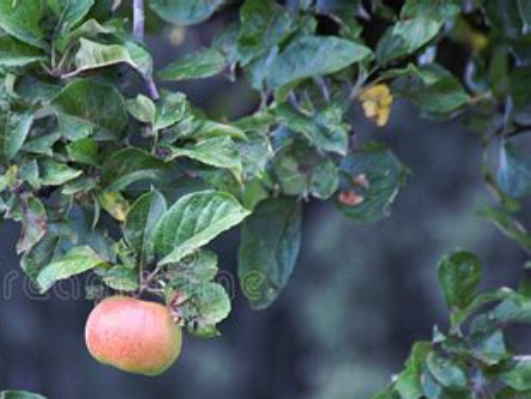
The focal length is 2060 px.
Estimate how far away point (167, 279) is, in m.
1.31
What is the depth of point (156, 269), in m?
1.31
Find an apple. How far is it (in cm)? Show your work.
Pixel: (132, 334)
Opposite edges: (86, 322), (180, 348)
Size in the image = sqrt((180 - 86)**2 + (348 - 322)**2) = 98 px
Real size ~ 6.3 cm
Depth = focal length * real size / size in the image = 2060 * 6.3 / 98 = 132.4 cm
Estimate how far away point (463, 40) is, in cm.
178.8
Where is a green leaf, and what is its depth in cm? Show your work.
Pixel: (269, 249)
Opposite edges: (254, 307), (281, 197)
Size in the image = sqrt((281 - 254)**2 + (307 - 197)**2) = 113 px
Real size ~ 8.5 cm
Depth = focal length * real size / size in the image = 2060 * 8.5 / 113 = 155.0 cm
